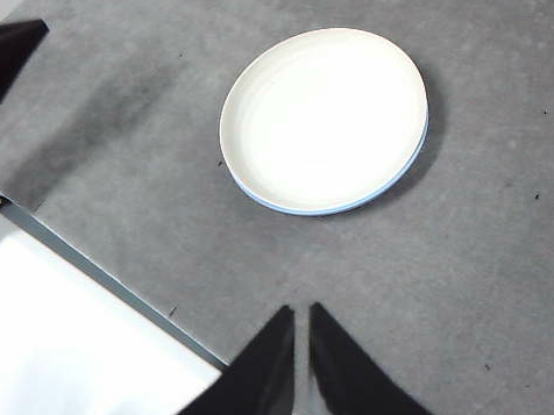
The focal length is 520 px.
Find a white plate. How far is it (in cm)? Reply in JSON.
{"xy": [325, 116], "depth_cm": 52.4}
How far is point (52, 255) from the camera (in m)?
0.534
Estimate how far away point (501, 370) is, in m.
0.381
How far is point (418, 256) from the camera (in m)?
0.438
